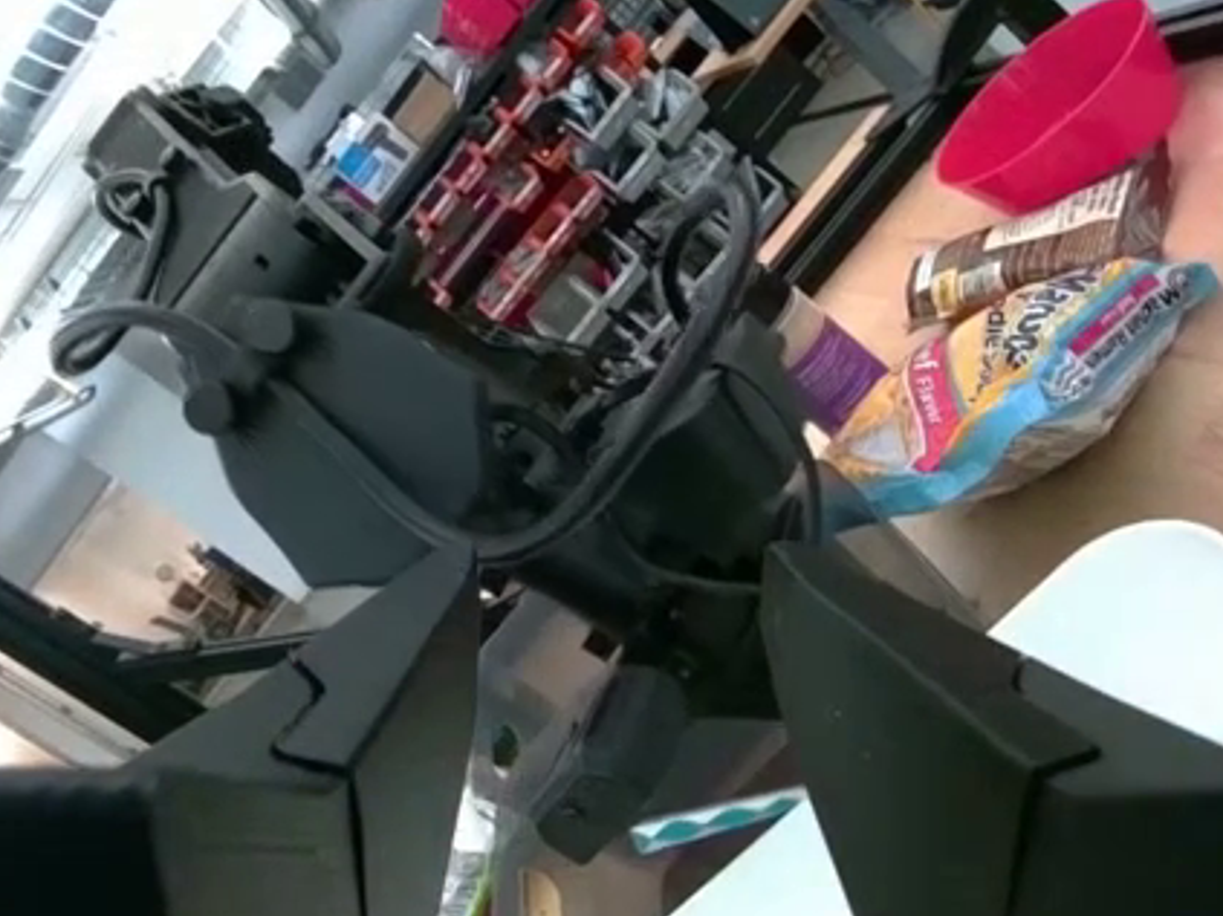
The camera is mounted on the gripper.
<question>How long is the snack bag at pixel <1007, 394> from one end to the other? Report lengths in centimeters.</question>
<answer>16</answer>
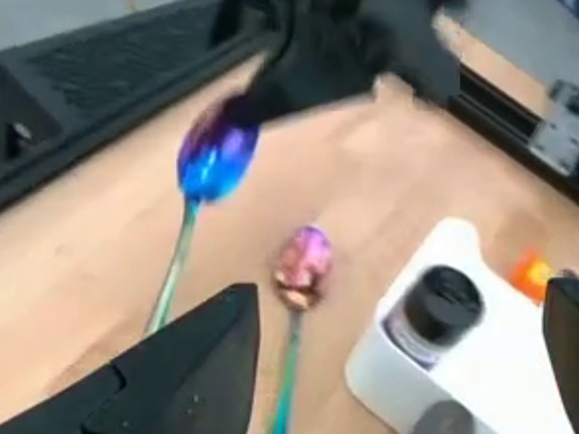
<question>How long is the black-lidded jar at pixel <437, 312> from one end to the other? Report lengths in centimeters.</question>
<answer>6</answer>
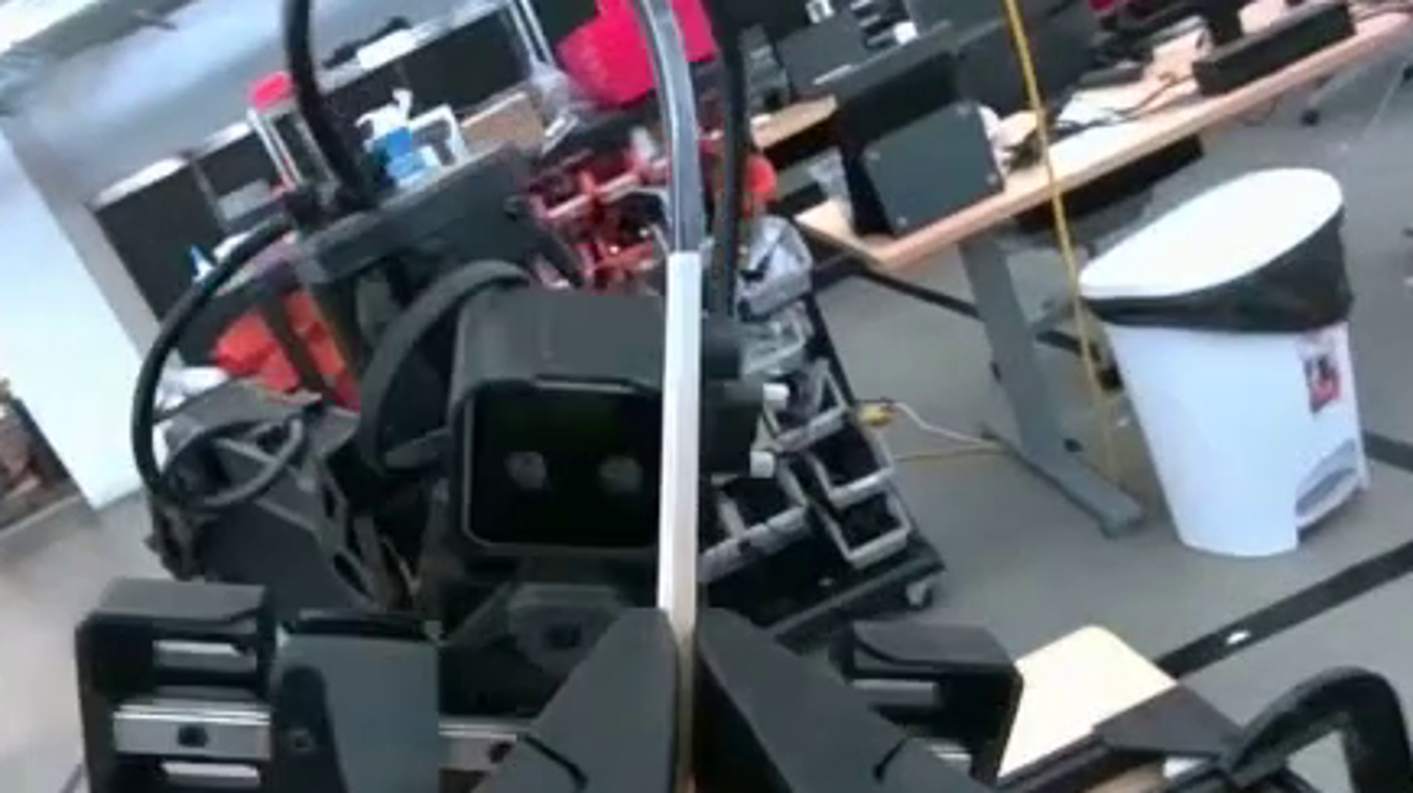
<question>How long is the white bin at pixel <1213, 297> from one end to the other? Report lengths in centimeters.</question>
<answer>64</answer>
